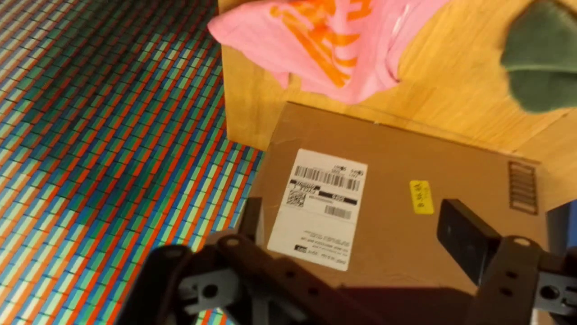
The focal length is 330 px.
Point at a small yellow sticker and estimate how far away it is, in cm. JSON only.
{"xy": [422, 197], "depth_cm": 44.4}
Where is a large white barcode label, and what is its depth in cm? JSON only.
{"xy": [320, 209], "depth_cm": 42.5}
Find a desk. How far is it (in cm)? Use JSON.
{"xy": [455, 90], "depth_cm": 42.8}
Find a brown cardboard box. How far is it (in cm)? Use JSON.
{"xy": [392, 181], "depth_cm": 45.4}
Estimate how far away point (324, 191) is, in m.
0.44
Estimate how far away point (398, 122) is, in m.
0.51
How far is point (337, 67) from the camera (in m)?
0.36
